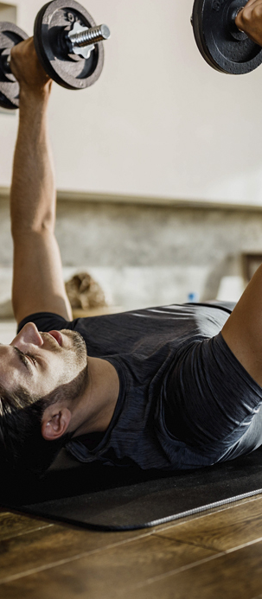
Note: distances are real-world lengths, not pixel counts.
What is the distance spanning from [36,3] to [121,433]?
1.77 meters

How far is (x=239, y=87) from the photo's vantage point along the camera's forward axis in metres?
3.05

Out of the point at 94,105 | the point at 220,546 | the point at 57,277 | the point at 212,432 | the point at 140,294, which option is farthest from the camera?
the point at 140,294

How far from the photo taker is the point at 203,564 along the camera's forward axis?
813 mm

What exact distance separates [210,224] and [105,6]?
4.14ft

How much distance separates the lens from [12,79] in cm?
167

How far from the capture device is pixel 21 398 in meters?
1.15

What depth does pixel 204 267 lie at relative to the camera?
339 cm

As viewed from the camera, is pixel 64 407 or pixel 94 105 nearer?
pixel 64 407

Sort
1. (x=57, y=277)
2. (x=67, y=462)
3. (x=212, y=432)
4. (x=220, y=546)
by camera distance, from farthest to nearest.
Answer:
1. (x=57, y=277)
2. (x=67, y=462)
3. (x=212, y=432)
4. (x=220, y=546)

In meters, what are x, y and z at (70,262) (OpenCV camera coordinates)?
(-0.27, -0.17, 2.88)

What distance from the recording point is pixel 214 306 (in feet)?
4.96

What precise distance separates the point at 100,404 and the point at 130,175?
1.59 metres

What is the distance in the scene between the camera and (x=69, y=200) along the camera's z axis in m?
2.84

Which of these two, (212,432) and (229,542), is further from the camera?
(212,432)

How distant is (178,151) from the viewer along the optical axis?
9.21 ft

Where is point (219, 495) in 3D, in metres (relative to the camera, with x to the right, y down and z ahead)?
(0.15, 0.33, 1.07)

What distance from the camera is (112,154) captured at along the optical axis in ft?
8.50

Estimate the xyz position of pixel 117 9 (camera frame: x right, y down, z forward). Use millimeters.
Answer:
(-56, -1166, 2571)

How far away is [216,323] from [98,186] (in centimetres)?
129

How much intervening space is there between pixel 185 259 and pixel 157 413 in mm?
2145

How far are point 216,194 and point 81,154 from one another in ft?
2.45

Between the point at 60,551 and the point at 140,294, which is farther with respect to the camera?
the point at 140,294
